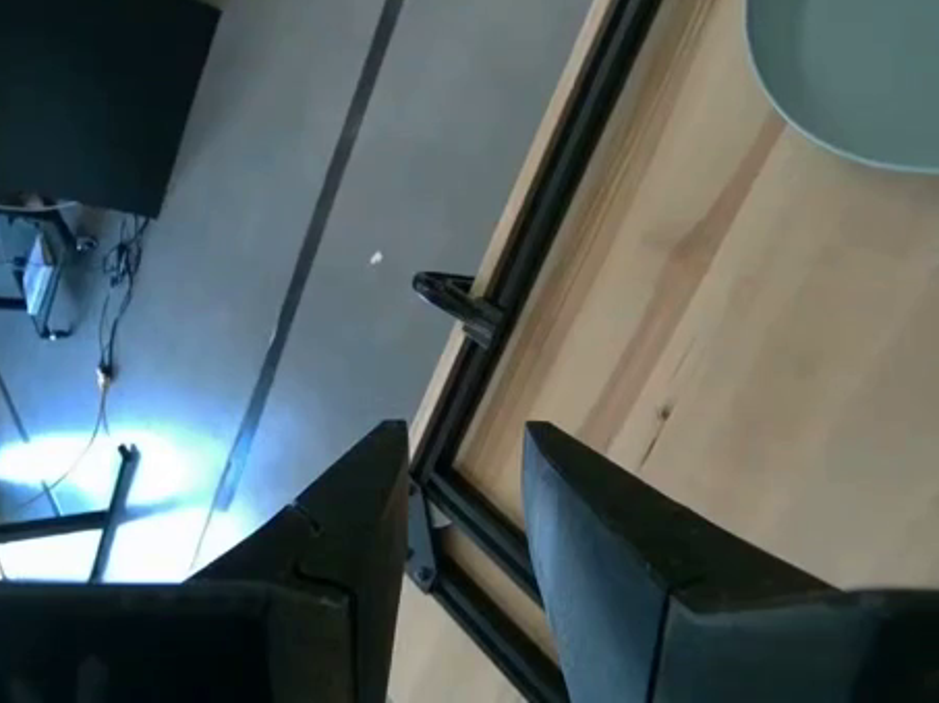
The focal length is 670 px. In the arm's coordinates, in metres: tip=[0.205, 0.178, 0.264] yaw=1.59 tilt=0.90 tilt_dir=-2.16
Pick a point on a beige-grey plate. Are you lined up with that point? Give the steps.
Beige-grey plate: pixel (913, 46)
Where the gripper would land if lowered straight down: (878, 426)
Gap right in the picture ≈ 0.027 m
Gap up in the picture ≈ 0.168 m
Picture right, in the arm's axes = (cos(yaw), sin(yaw)) = (cos(1.59), sin(1.59)) = (-0.019, 1.000)
Picture up, in the arm's axes = (-sin(yaw), cos(yaw)) = (-1.000, -0.019)
Move = gap right × picture right + gap up × picture up = 0.027 × (-0.019, 1.000) + 0.168 × (-1.000, -0.019) = (-0.169, 0.024) m
Goal = tip + move = (0.205, 0.178) + (-0.169, 0.024) = (0.036, 0.202) m
Length of the move = √((-0.169)² + 0.024²) = 0.171 m
Lined up (within 0.02 m)? 0.171 ≥ 0.02, so no
